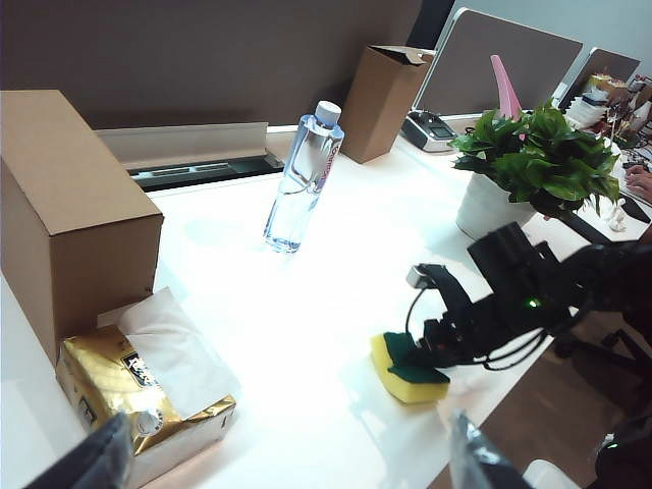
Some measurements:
Need the farther of the yellow-and-green foam sponge at 409,370 and the surface at 534,280 from the camera.

the yellow-and-green foam sponge at 409,370

Is the camera closer to the surface at 267,58 than to the surface at 291,365?

no

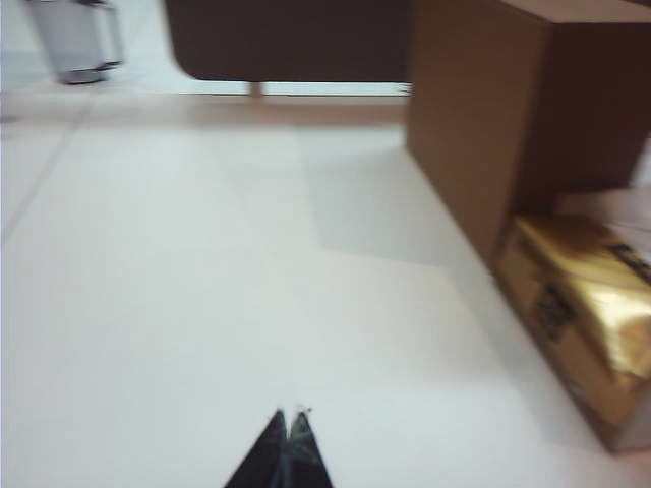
Need the farther of the box at 478,133 and the surface at 302,159 from the camera.

the surface at 302,159

Is the camera closer to the surface at 413,363 than to the surface at 509,203?

yes

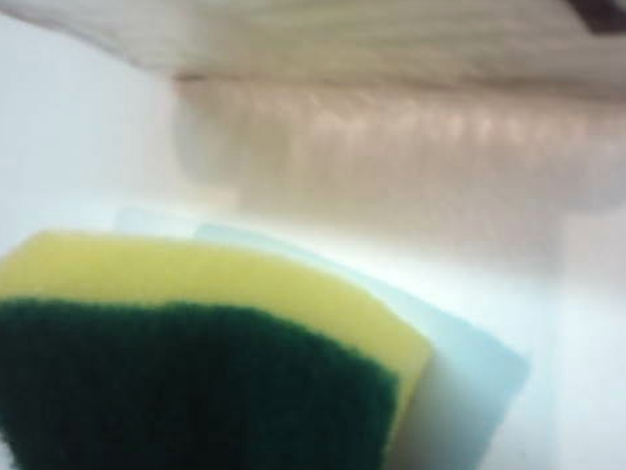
Need the farther of the surface at 498,241 and the surface at 193,159 from the camera.

the surface at 193,159

